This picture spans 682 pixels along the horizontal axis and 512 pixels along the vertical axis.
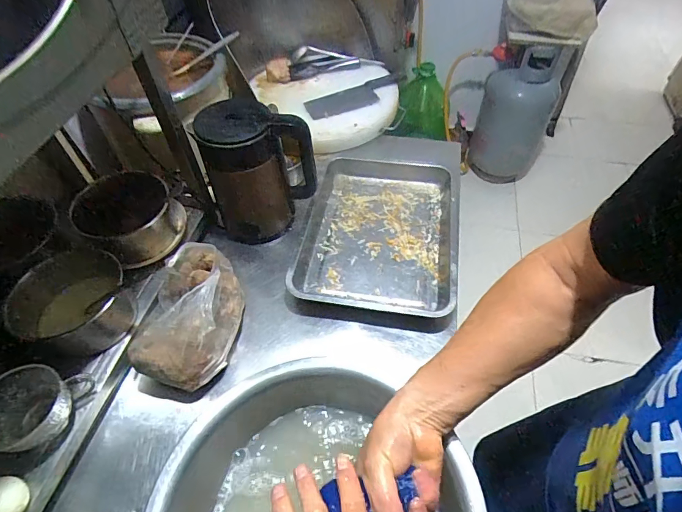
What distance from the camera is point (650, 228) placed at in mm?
330

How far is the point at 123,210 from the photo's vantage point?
0.72m

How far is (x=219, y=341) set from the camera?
0.60 m

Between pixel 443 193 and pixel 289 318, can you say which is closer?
pixel 289 318

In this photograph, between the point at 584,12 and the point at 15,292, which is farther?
the point at 584,12

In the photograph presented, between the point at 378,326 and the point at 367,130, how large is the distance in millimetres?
498

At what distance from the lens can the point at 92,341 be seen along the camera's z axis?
0.60m

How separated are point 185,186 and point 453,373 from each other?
24.79 inches

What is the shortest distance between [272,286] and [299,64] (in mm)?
702

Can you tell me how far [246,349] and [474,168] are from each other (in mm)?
1604

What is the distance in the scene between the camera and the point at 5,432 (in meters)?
0.51

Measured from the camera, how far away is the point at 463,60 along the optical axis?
1674 millimetres

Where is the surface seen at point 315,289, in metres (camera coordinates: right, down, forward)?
(-0.046, 0.061, 0.721)

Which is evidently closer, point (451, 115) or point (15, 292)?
point (15, 292)

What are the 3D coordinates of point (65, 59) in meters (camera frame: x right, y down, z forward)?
(-0.438, -0.313, 0.651)

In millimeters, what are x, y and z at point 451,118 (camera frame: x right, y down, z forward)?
(513, -634, 1818)

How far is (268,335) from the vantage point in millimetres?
680

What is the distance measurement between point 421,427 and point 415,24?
3.982 ft

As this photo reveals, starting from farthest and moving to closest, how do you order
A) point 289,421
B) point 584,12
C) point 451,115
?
1. point 451,115
2. point 584,12
3. point 289,421

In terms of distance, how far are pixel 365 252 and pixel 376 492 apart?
18.25 inches

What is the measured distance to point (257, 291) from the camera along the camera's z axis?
74.1 cm

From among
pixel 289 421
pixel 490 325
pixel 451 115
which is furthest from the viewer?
pixel 451 115

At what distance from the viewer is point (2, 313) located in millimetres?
570
